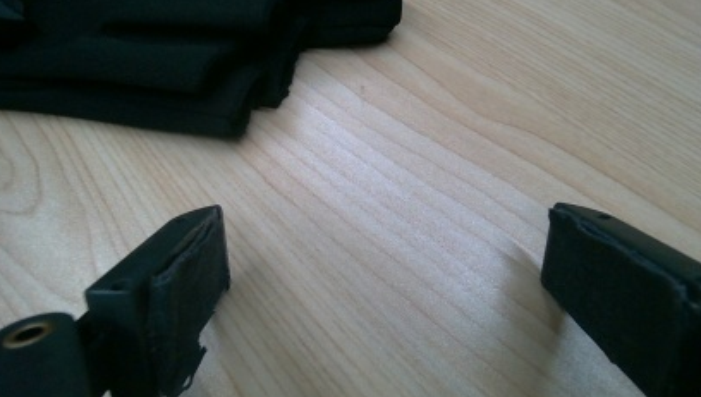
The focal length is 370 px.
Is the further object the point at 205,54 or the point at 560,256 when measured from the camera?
the point at 205,54

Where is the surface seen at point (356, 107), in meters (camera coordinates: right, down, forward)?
(0.002, -0.031, 0.129)

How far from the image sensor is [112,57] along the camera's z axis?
0.12 meters

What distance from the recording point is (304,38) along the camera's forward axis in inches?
5.48

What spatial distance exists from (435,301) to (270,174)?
0.06 meters

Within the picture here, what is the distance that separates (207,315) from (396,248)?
0.05 m

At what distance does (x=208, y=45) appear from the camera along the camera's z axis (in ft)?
0.39

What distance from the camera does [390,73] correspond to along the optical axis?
0.447ft

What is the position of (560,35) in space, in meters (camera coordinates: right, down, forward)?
(0.083, -0.065, 0.146)

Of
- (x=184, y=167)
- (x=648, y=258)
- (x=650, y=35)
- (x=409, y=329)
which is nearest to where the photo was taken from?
(x=648, y=258)

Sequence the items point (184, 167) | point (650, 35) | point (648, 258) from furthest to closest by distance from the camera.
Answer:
point (650, 35), point (184, 167), point (648, 258)

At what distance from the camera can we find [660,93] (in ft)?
0.43

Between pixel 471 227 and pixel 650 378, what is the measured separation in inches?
2.10

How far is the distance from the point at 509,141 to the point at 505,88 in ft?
0.08

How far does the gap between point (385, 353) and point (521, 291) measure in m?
0.04

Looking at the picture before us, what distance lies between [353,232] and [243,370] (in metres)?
0.04

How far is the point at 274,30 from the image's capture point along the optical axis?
131mm

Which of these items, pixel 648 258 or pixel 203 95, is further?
pixel 203 95

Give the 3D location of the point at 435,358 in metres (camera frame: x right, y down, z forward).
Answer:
(0.021, 0.039, 0.092)

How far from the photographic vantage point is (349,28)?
5.48 inches

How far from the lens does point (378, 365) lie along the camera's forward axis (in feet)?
0.30

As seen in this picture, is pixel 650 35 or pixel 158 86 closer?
pixel 158 86

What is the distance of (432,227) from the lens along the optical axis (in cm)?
10.8
